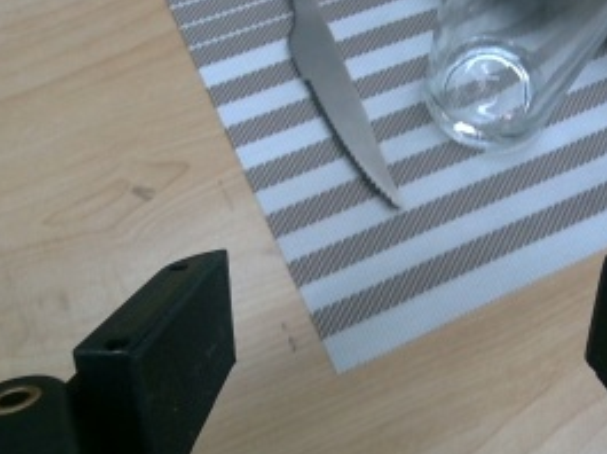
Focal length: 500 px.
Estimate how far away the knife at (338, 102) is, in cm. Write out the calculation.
Actual size: about 2.0 cm
Edge pixels: (319, 111), (358, 94)
Size in the image = sqrt((358 - 319)^2 + (111 - 94)^2) = 43 px
Depth = focal length * actual size / size in the image = 500 * 2.0 / 43 = 23.3 cm
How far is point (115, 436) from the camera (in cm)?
6.9
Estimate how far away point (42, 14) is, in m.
0.231
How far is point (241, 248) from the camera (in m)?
0.202
